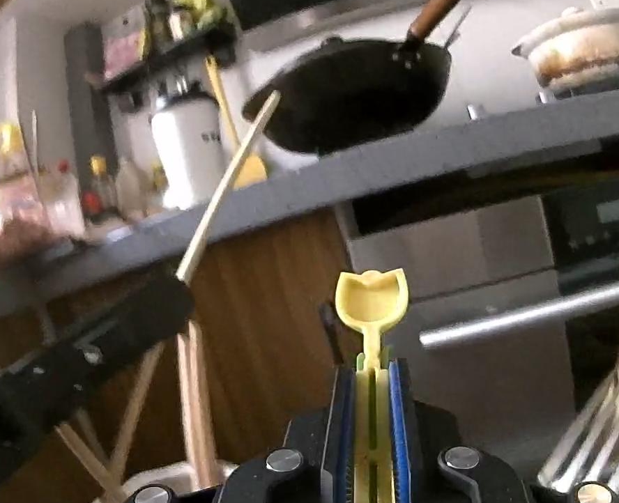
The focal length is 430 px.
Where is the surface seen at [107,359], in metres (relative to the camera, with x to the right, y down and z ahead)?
(-0.059, 0.030, 0.111)

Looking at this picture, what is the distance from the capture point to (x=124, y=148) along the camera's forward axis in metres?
1.131

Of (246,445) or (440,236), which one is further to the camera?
(246,445)

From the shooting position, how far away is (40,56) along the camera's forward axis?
969 mm

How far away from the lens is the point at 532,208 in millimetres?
380

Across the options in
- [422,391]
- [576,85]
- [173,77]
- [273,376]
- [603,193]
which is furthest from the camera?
[173,77]

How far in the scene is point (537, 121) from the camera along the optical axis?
0.343 m

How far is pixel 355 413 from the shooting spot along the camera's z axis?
10.9 cm

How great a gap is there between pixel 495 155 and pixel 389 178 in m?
0.101

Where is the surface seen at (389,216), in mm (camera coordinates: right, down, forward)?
(85, -38, 454)

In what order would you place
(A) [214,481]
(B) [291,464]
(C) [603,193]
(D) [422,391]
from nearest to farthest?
(B) [291,464] → (A) [214,481] → (C) [603,193] → (D) [422,391]

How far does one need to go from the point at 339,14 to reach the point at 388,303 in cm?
95.4

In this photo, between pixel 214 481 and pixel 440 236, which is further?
pixel 440 236

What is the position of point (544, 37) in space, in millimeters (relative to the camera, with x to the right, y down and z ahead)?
(371, -363, 566)

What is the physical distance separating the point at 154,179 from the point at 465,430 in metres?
0.934

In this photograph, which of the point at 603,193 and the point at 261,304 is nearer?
the point at 603,193

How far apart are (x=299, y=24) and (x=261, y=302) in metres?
0.755

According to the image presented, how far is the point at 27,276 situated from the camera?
0.517 meters

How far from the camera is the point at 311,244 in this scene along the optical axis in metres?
0.441

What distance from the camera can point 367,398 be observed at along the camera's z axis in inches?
4.45

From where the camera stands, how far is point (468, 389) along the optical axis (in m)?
0.417

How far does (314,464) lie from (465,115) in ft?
3.186

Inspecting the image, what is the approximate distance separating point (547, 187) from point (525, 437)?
11.02 inches
